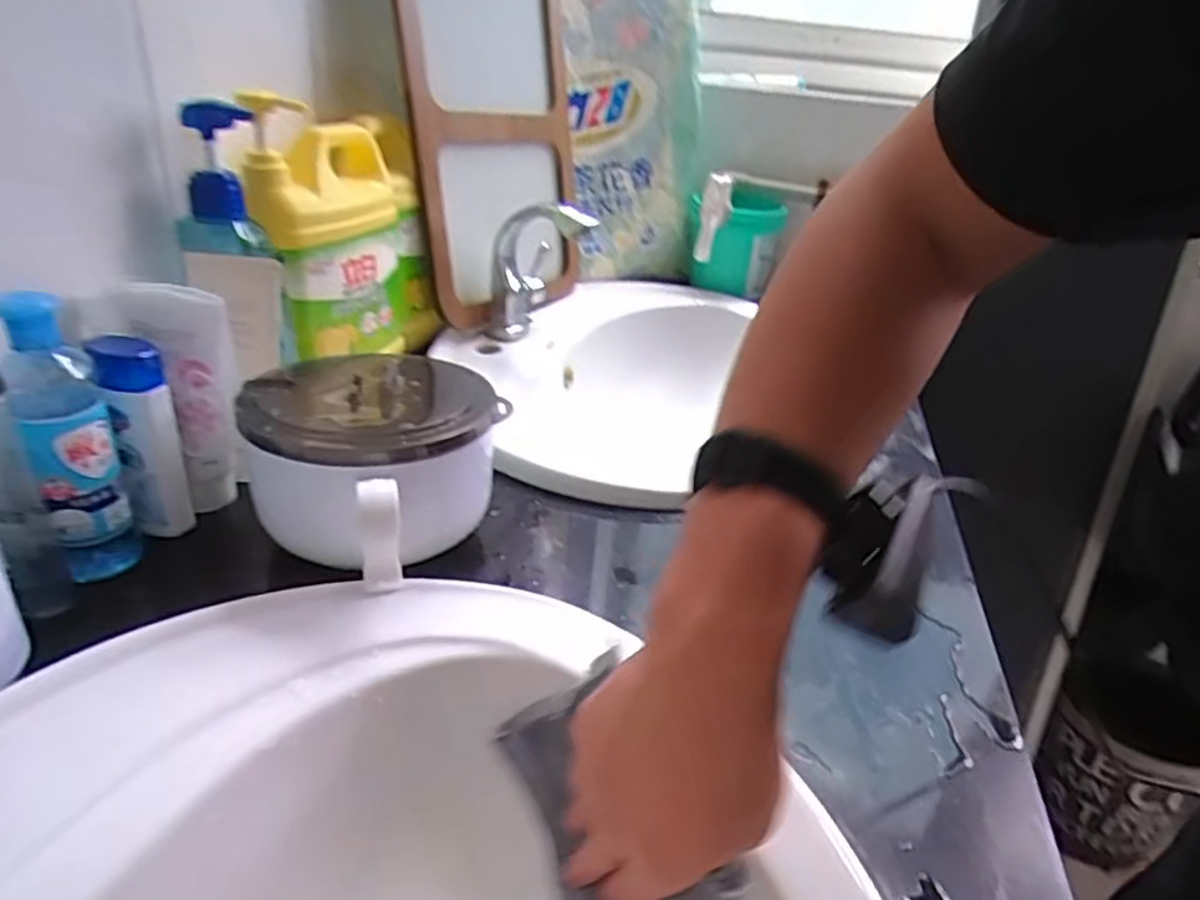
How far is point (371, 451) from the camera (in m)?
0.45
